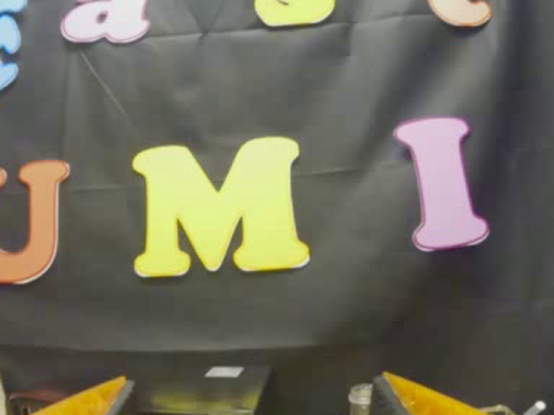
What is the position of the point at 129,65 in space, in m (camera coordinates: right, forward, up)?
(-0.341, 0.991, 0.377)

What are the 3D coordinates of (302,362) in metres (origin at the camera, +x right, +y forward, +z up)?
(0.053, 0.860, -0.345)

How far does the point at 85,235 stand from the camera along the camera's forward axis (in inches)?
36.23

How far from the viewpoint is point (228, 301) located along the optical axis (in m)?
0.89

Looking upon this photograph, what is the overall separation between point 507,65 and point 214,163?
71.9 centimetres

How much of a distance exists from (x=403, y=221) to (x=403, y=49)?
0.44 meters

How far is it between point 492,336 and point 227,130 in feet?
2.44

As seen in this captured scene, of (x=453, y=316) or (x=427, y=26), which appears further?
(x=427, y=26)

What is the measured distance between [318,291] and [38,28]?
1012 millimetres

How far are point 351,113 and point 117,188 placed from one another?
1.736 ft

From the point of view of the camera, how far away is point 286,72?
0.98 meters

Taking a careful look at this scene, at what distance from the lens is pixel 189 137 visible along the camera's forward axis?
3.153 feet

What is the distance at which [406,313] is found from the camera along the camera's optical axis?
0.87 meters

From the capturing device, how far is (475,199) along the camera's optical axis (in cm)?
89.6

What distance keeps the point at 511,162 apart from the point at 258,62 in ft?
2.00

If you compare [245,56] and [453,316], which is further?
[245,56]

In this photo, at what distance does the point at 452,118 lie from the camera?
0.93 meters

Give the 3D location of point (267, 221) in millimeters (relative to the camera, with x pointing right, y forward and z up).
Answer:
(-18, 919, -31)

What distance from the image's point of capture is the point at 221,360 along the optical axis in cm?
86.5

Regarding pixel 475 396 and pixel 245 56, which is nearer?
pixel 475 396

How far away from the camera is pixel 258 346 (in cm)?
86.9
